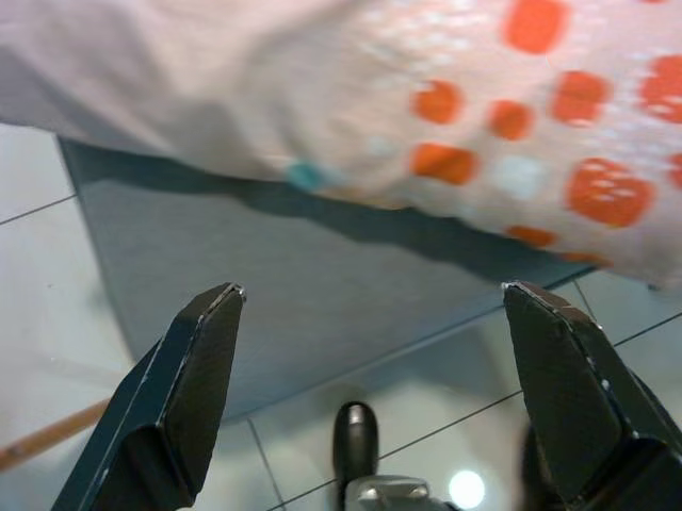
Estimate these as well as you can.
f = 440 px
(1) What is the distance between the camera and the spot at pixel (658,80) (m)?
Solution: 0.188 m
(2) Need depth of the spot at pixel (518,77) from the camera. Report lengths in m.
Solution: 0.194 m
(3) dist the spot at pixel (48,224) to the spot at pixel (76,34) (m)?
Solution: 0.566 m
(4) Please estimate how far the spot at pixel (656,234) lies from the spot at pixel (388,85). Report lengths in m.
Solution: 0.153 m
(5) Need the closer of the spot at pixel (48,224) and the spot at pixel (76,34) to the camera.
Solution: the spot at pixel (76,34)
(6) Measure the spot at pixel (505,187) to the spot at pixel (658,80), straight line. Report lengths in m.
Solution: 0.076 m
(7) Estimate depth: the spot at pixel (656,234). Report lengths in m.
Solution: 0.216 m
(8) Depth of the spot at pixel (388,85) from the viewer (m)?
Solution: 0.207 m
